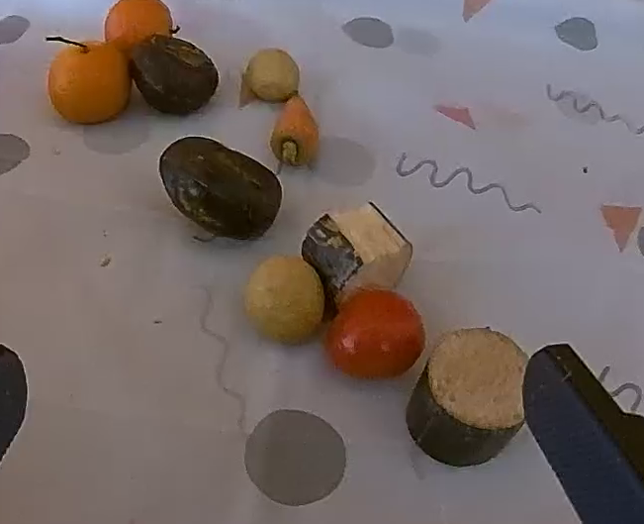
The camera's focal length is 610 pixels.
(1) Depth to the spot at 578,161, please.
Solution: ~278 millimeters
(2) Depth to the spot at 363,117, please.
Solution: ~287 millimeters
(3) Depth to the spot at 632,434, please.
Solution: ~81 millimeters
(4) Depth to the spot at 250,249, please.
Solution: ~229 millimeters
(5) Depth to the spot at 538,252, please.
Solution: ~240 millimeters
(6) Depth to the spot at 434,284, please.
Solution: ~226 millimeters
